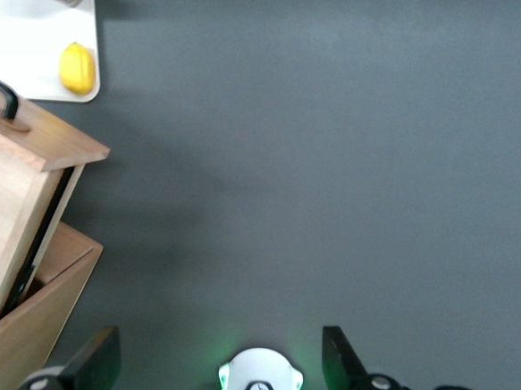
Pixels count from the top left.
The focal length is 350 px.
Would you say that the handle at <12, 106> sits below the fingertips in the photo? No.
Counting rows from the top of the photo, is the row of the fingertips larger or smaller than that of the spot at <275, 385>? Smaller.
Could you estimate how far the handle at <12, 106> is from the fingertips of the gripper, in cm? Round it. Approximately 35 cm.
